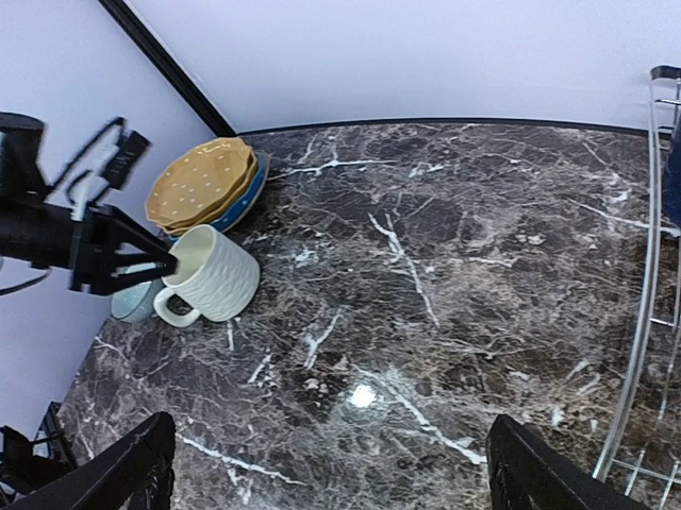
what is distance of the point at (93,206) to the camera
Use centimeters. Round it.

about 28 cm

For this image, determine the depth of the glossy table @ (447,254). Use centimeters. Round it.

about 35 cm

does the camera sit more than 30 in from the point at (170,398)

no

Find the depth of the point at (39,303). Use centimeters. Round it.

about 54 cm

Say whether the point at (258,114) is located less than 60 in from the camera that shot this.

yes

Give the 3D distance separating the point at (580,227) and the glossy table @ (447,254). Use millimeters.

about 137 mm

